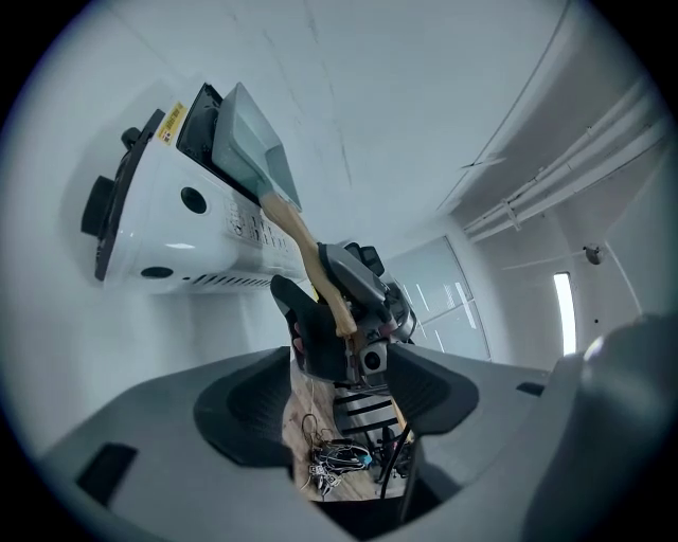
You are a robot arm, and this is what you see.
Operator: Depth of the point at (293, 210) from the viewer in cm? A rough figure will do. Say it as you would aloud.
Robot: sixteen centimetres
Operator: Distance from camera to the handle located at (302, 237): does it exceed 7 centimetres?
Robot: yes
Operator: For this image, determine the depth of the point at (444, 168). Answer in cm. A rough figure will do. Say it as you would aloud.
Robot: ninety-three centimetres
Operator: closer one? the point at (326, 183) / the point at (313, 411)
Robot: the point at (326, 183)
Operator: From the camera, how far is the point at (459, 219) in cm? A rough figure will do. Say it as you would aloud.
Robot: two hundred five centimetres
